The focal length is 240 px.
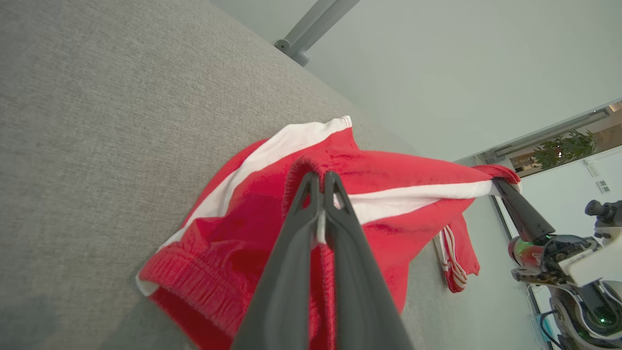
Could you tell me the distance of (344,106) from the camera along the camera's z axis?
397 mm

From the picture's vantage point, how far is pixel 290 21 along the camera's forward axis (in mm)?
566

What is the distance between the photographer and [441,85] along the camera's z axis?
774 millimetres

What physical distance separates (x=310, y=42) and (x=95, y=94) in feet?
1.906

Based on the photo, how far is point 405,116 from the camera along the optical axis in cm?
90.9

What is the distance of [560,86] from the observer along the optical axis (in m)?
0.752

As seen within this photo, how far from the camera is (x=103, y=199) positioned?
0.126 metres

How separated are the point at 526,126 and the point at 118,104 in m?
1.341

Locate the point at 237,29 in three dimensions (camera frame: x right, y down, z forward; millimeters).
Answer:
(-85, -161, 272)

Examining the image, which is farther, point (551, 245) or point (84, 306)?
point (551, 245)

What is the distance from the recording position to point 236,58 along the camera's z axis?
0.248 meters

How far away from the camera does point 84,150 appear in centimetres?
12.7

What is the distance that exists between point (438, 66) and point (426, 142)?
431 mm

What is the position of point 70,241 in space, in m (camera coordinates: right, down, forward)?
(-0.119, 0.037, 0.110)

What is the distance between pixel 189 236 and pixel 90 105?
10.0 centimetres

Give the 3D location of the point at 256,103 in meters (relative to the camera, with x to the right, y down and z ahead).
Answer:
(-0.055, -0.065, 0.237)

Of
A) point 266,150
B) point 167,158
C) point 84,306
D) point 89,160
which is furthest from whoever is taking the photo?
point 266,150

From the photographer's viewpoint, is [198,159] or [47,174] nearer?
[47,174]

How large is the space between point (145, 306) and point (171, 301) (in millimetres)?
14

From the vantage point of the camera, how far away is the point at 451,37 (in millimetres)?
624

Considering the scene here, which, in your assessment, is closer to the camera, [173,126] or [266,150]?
[173,126]

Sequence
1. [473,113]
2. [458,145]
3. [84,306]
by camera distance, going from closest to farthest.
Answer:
1. [84,306]
2. [473,113]
3. [458,145]

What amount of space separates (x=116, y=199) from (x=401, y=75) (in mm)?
782
